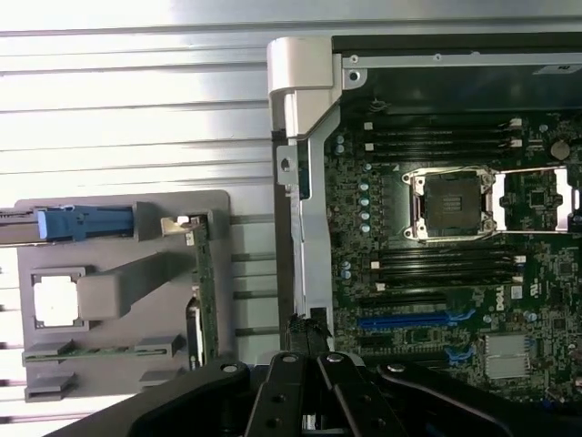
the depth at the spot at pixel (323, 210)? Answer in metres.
approx. 0.223 metres
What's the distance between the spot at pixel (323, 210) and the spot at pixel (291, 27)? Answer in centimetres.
approx. 24.2 centimetres
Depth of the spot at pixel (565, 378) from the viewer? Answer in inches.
approx. 14.7 inches
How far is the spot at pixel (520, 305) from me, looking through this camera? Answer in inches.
approx. 14.5 inches
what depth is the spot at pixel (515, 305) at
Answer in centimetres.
approx. 36.9 centimetres
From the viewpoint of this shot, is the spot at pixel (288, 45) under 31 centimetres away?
yes
